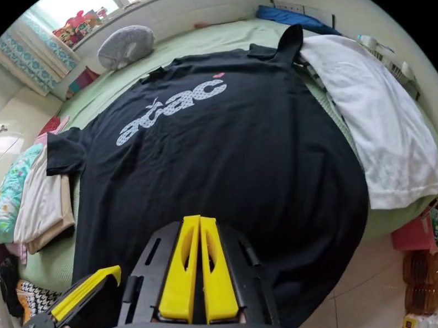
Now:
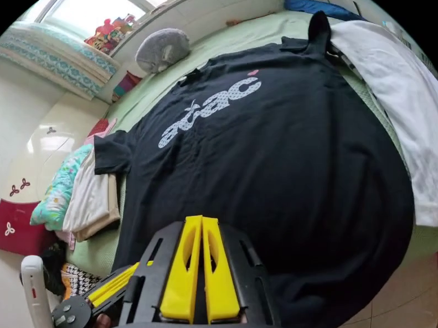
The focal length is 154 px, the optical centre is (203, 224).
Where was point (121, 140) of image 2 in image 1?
[75, 138]
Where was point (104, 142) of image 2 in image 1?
[57, 139]
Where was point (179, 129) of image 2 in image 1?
[139, 126]
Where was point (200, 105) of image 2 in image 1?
[163, 103]
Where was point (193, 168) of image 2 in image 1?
[156, 166]
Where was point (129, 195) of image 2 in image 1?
[84, 197]
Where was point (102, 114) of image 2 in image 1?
[55, 112]
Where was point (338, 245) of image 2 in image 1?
[304, 232]
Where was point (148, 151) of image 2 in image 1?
[105, 149]
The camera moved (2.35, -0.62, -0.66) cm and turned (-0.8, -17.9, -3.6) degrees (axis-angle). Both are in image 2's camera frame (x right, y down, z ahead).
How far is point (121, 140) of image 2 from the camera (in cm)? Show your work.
Same point in image 1: (75, 138)
Lens distortion: too large to triangulate
Estimated depth ≈ 46.6 cm
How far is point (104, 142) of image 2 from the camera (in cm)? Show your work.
Same point in image 1: (57, 139)
Lens distortion: too large to triangulate
Estimated depth ≈ 41.9 cm
